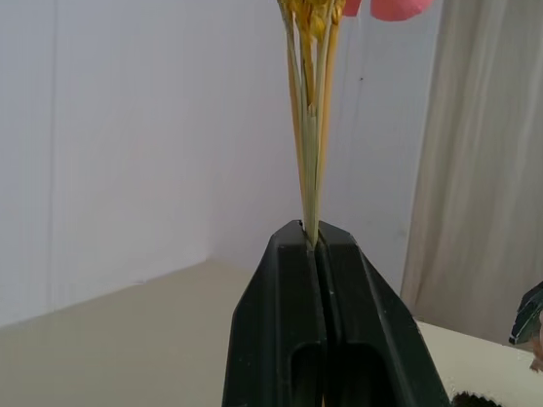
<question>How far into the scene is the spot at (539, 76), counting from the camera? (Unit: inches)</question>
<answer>Its depth is about 45.8 inches.</answer>
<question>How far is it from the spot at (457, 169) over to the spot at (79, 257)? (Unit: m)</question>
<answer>Somewhere around 1.179 metres.</answer>
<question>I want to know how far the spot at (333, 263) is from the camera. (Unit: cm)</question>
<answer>Maybe 7.1 centimetres.</answer>
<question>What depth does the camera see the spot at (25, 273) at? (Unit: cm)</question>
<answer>Maybe 51.5 centimetres.</answer>
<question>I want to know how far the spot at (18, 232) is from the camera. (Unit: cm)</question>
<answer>Maybe 49.8 centimetres.</answer>
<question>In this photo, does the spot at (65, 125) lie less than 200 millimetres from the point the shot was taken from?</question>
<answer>Nope.</answer>
